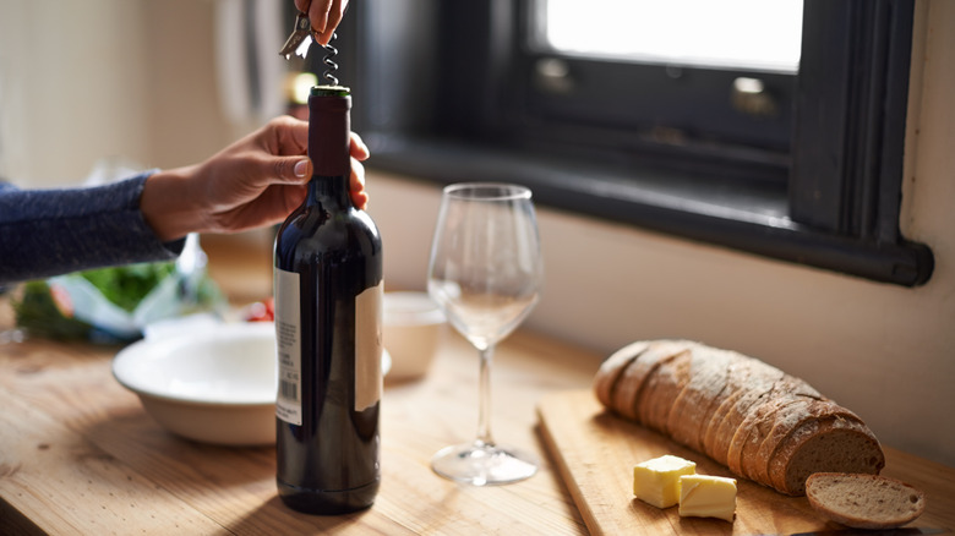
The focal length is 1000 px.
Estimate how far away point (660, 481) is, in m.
0.864
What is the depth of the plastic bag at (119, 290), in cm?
145.1
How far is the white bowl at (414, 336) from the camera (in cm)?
126.6
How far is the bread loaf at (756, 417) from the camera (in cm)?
93.1
